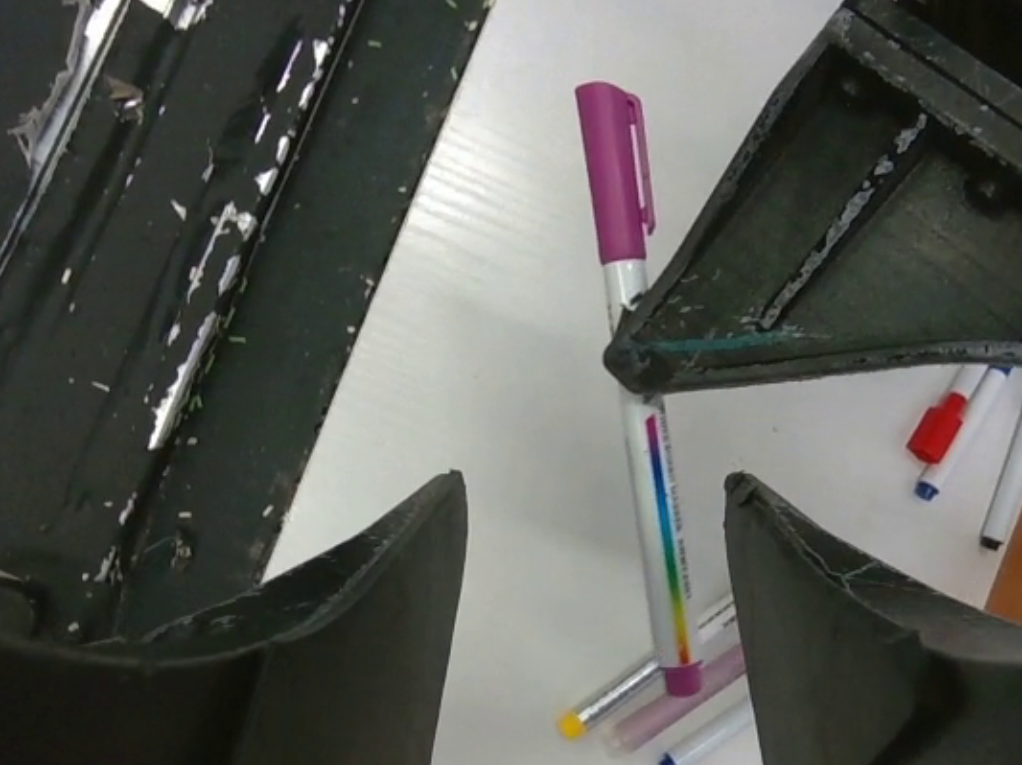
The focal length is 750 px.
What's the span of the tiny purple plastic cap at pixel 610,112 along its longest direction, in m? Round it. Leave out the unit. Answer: 0.04
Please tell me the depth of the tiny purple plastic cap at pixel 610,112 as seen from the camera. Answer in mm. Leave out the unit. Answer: 167
